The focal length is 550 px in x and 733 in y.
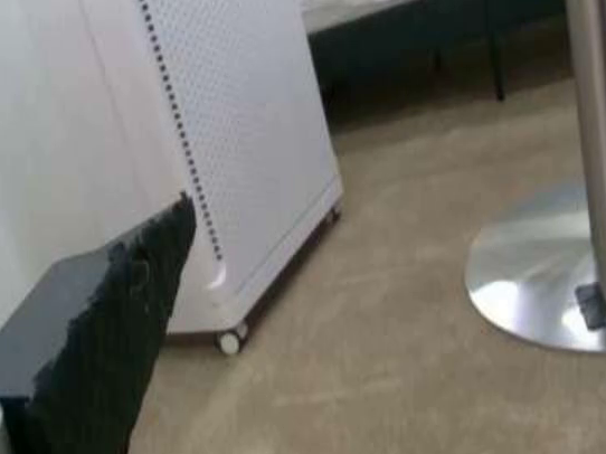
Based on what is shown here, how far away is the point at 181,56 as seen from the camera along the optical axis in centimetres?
103.7

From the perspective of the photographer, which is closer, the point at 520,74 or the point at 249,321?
the point at 249,321

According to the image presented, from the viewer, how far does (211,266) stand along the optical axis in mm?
1090

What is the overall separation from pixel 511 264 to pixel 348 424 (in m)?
0.405

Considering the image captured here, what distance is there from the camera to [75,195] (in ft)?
4.999

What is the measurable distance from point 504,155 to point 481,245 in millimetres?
454

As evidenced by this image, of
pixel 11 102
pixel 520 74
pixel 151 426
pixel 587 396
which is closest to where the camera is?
pixel 587 396

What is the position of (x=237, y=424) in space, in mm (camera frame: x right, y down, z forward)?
(-110, 255, 961)

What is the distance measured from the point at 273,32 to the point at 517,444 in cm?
88.5

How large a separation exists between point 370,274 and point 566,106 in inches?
34.74

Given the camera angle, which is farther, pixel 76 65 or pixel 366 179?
pixel 366 179

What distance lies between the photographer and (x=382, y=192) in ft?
5.153

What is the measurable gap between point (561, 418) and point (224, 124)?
0.747 meters

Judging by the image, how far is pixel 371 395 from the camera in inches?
35.09

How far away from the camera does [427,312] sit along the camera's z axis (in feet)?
3.336

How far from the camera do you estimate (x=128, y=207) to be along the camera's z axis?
112.8 cm

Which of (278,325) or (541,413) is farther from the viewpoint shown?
(278,325)

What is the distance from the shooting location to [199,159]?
41.64 inches

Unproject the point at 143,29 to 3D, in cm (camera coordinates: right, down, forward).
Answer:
(-27.1, -25.6, 97.5)

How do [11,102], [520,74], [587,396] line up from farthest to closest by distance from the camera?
[520,74] > [11,102] > [587,396]

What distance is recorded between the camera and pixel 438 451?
0.744 metres

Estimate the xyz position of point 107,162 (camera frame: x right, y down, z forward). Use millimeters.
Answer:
(-375, -95, 1113)

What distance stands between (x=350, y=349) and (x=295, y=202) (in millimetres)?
382
